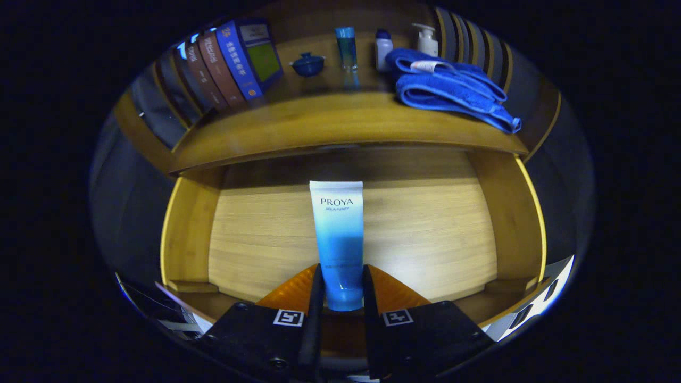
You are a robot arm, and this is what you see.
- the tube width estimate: 35mm
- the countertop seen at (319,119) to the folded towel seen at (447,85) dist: 156mm
